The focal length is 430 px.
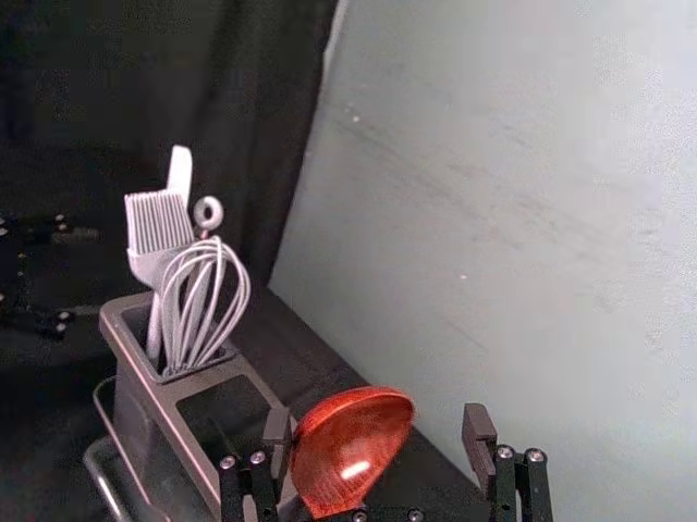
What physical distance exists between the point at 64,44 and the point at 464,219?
0.660m

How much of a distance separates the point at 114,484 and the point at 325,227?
0.643 metres

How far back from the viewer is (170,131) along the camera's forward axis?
2.574 ft

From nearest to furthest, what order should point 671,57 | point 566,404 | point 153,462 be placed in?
point 153,462
point 671,57
point 566,404

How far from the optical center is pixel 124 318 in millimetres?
263

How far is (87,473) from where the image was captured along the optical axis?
1.082 ft

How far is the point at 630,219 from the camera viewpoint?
55.3 cm

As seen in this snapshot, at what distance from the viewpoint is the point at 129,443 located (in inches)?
11.47

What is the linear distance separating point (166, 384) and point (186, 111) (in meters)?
0.668

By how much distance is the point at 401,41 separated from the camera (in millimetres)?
700

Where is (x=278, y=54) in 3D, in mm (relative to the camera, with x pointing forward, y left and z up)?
(760, 124, 370)

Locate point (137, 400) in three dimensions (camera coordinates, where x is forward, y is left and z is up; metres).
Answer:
(0.268, 0.132, -0.087)

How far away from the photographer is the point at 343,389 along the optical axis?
1.582 ft

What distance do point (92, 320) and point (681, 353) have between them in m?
0.711

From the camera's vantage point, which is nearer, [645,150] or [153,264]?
[153,264]

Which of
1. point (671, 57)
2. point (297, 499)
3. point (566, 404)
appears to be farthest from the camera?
point (566, 404)

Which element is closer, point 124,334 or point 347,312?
point 124,334

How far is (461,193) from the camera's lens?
2.274ft

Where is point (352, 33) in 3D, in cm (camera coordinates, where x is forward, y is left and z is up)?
(75.5, -0.8, 40.6)

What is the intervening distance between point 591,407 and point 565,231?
270 millimetres

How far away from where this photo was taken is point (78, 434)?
35.0 cm

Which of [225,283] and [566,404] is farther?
[566,404]

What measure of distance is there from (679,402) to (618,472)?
0.492ft
